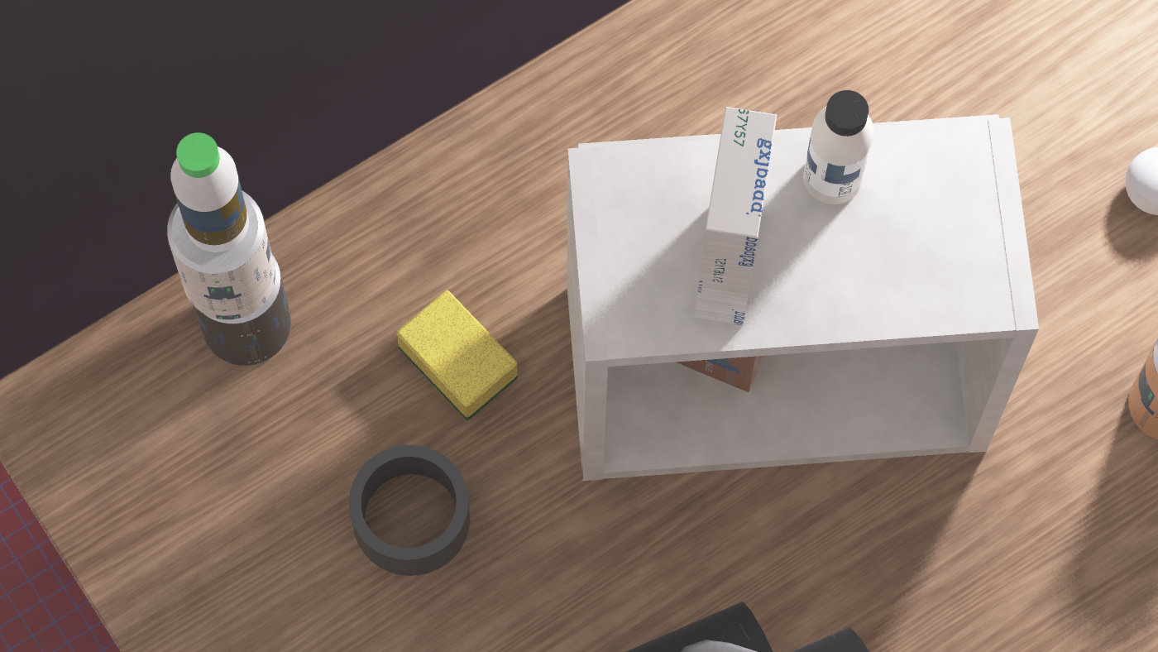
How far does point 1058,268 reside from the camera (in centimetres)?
258.4

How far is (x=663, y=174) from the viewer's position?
2.29 m

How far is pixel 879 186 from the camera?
2289 mm

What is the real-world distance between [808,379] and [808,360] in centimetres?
1.7

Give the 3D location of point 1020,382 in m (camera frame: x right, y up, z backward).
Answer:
(0.365, -0.047, -2.549)

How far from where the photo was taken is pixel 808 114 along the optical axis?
8.629 feet

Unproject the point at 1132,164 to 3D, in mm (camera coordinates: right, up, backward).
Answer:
(462, 135, -2574)

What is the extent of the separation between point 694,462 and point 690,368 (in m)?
0.08

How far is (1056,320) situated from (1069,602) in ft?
0.79

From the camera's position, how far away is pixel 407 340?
8.264 ft

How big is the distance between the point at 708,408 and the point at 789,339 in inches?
11.21

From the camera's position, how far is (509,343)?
255.8 cm

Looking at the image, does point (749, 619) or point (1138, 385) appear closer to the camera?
point (749, 619)

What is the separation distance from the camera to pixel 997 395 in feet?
7.84

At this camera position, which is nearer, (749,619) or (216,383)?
(749,619)

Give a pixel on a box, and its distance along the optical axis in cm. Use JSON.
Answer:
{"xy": [734, 215], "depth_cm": 209.1}

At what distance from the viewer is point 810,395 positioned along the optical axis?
2.53 metres

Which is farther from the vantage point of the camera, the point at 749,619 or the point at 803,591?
the point at 803,591
